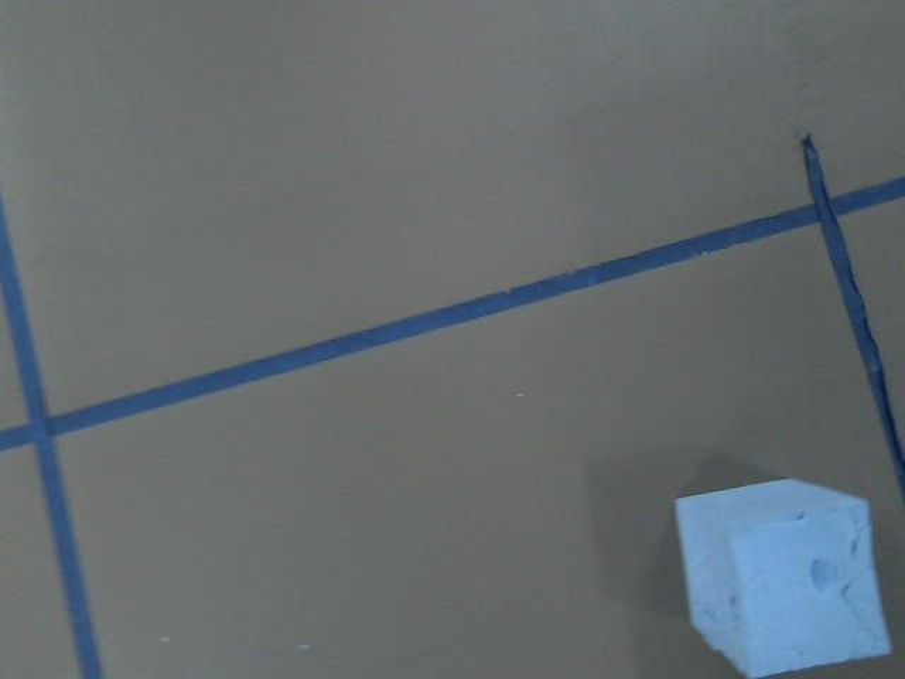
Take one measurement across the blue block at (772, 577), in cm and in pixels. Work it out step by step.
True span ≈ 8.2 cm
Edges: (688, 591), (872, 562)
Span in the image = sqrt((872 - 688)^2 + (591 - 562)^2) = 186 px
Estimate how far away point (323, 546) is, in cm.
31.0
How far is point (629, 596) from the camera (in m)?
0.312
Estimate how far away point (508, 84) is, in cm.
32.6
